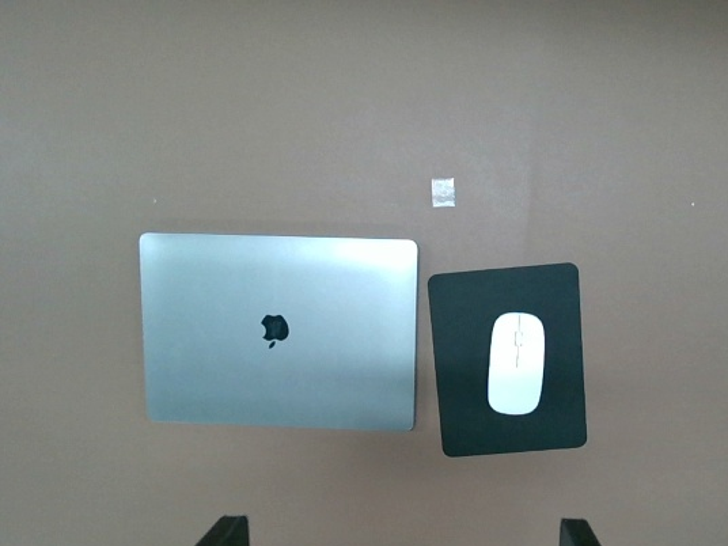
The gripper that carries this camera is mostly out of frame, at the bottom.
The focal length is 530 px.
Compared with the jaws, the white mouse near 516,361 is off to the right.
The depth of the white mouse near 516,361 is 58.3 centimetres.
